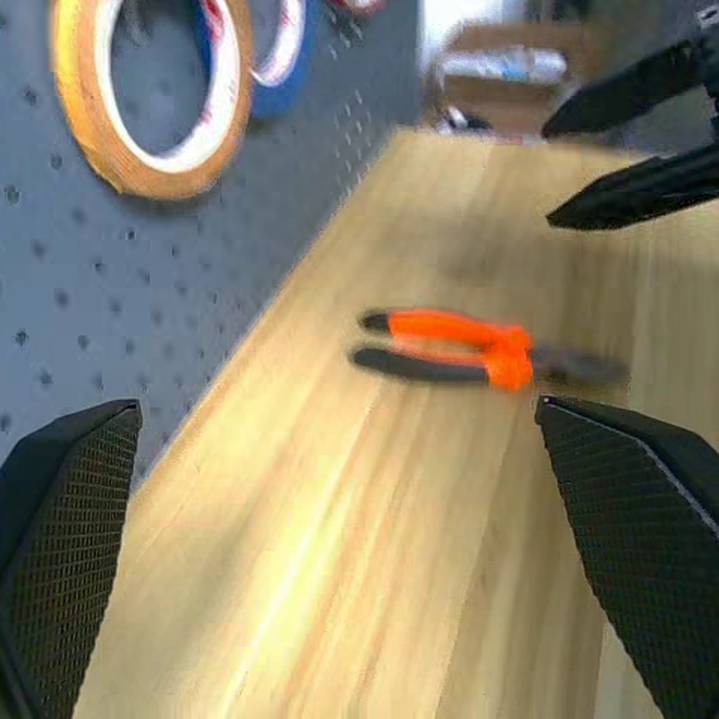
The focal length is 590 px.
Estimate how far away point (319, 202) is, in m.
0.437
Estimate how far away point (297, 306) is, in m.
0.400
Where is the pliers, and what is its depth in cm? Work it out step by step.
Location: (508, 360)
Endpoints: (397, 341), (622, 366)
Span in the image = sqrt((622 - 397)**2 + (366 - 341)**2) = 226 px
Physical span ~ 13.2 cm
Depth = focal length * physical span / span in the image = 590 * 13.2 / 226 = 34.5 cm
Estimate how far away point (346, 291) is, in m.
0.407
